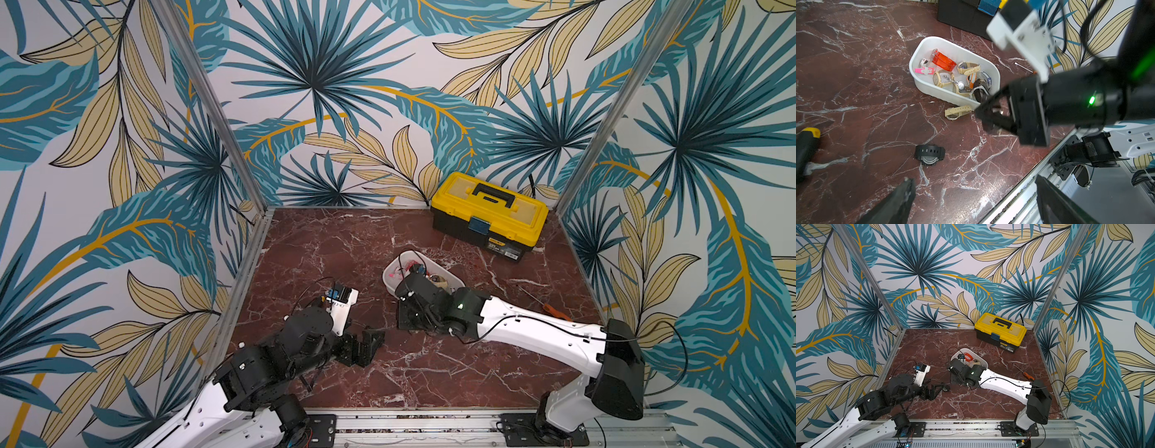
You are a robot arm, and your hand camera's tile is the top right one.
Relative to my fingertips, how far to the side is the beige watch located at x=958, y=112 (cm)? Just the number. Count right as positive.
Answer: -4.8
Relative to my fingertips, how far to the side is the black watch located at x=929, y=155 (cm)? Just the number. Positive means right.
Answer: -8.7
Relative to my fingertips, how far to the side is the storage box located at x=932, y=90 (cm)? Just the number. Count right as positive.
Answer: -10.9
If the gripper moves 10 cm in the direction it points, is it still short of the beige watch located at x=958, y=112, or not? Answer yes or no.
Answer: yes
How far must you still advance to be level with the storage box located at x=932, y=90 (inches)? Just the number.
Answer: 9.6
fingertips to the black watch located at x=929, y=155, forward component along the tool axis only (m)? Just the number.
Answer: 0.116
